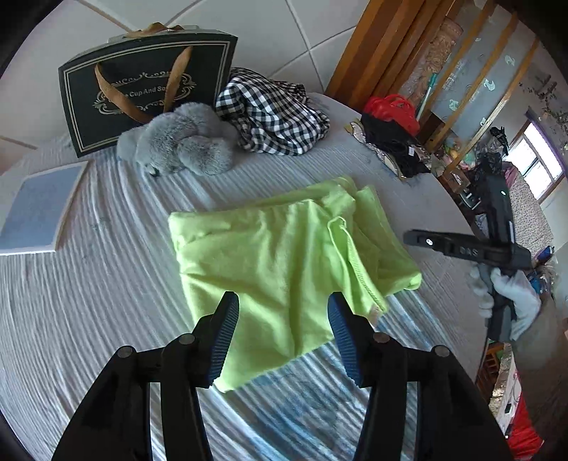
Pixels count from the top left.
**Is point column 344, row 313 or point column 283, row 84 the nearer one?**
point column 344, row 313

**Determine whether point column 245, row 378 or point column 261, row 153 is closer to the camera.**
point column 245, row 378

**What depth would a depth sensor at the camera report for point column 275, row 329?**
181 millimeters

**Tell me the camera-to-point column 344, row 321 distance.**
92 millimeters

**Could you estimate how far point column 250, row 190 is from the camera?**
297 millimeters

